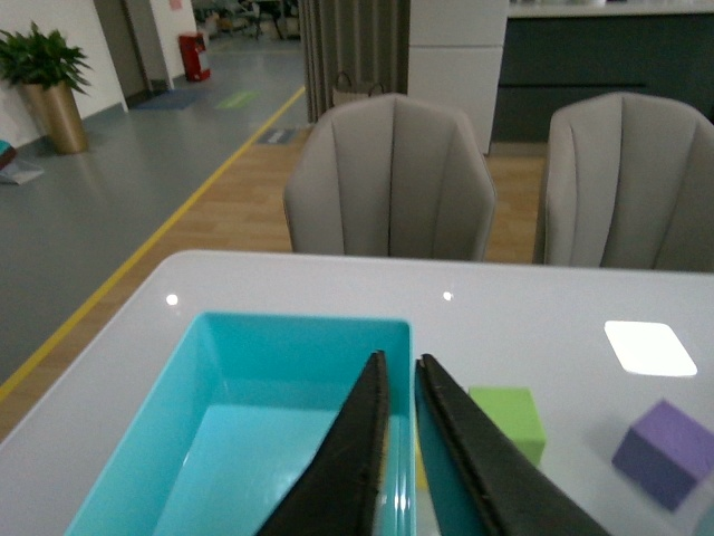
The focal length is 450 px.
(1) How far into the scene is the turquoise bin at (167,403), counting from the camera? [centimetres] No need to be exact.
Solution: 42 centimetres
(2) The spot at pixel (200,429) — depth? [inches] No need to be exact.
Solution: 19 inches
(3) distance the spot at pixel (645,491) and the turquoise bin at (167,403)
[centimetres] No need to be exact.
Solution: 45 centimetres
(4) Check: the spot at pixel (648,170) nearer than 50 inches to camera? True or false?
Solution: true
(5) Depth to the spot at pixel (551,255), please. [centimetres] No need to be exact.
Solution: 90 centimetres
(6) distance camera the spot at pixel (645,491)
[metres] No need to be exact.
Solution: 0.41 metres
